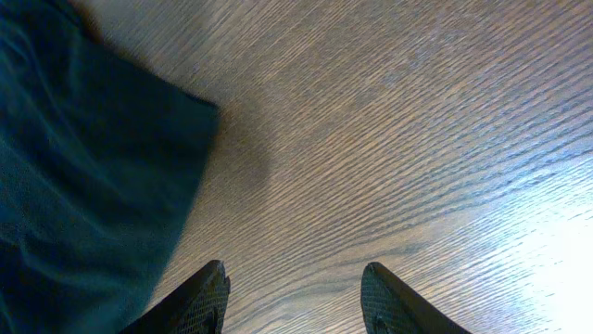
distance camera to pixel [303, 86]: 18.2 cm
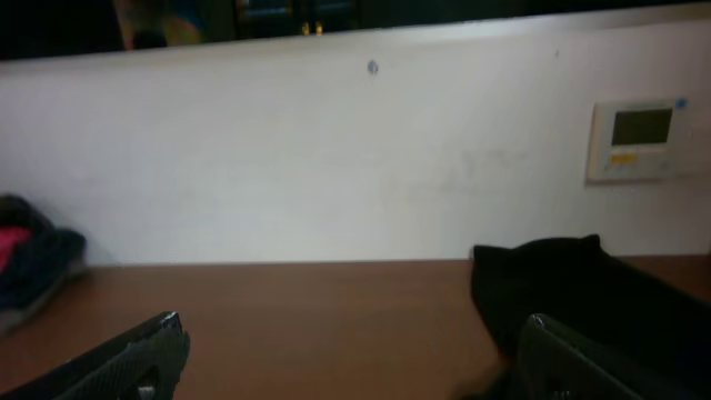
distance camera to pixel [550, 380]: 8.2 cm
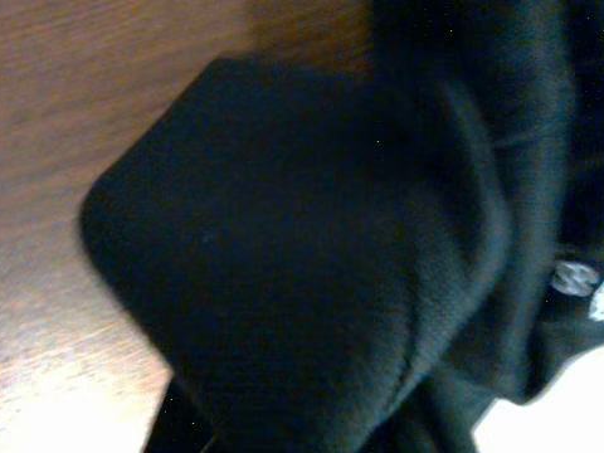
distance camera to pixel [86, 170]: 13.9 cm
